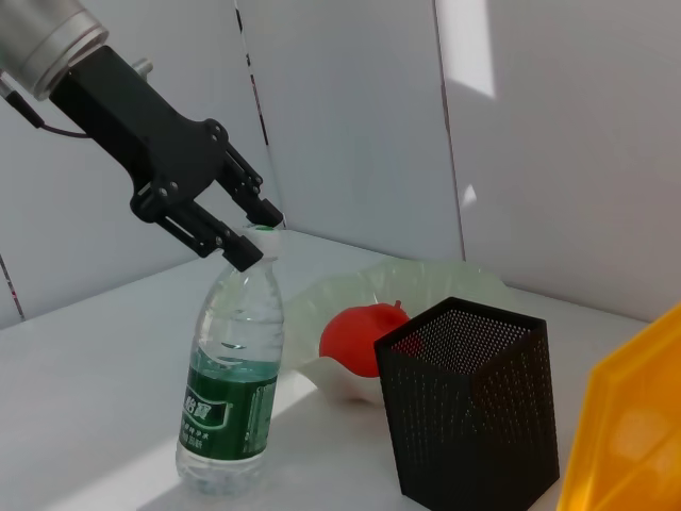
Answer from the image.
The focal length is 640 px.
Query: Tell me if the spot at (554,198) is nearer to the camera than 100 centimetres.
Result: Yep.
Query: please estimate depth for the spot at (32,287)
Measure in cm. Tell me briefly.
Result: The spot at (32,287) is at a depth of 87.1 centimetres.
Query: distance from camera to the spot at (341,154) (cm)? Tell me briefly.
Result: The spot at (341,154) appears at a camera distance of 85.1 centimetres.
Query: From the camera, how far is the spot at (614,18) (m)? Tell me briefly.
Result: From the lens, the spot at (614,18) is about 0.497 metres away.
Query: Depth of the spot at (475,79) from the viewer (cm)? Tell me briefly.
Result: The spot at (475,79) appears at a camera distance of 62.6 centimetres.
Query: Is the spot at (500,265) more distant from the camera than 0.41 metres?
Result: Yep.
